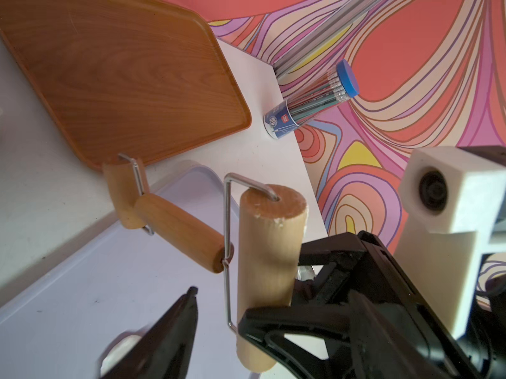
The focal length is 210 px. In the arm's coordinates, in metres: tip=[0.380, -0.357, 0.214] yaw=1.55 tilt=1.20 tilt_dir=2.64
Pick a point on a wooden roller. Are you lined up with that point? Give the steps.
Wooden roller: pixel (272, 221)
Spot straight below the gripper: (116, 310)
Error right in the image ≈ -0.011 m (as if seen from straight overhead; perspective puts the point's pixel right of the landing spot)
Error up in the image ≈ 0.032 m
Image right, in the arm's axes = (cos(yaw), sin(yaw)) = (cos(1.55), sin(1.55)) = (0.021, 1.000)
Image up, in the arm's axes = (-sin(yaw), cos(yaw)) = (-1.000, 0.021)
Move = error right × image right + error up × image up = -0.011 × (0.021, 1.000) + 0.032 × (-1.000, 0.021) = (-0.032, -0.010) m
New position = tip + move = (0.380, -0.357) + (-0.032, -0.010) = (0.348, -0.367) m
Length of the move = √((-0.032)² + (-0.010)²) = 0.034 m
Lined up (within 0.02 m)? 0.034 ≥ 0.02, so no
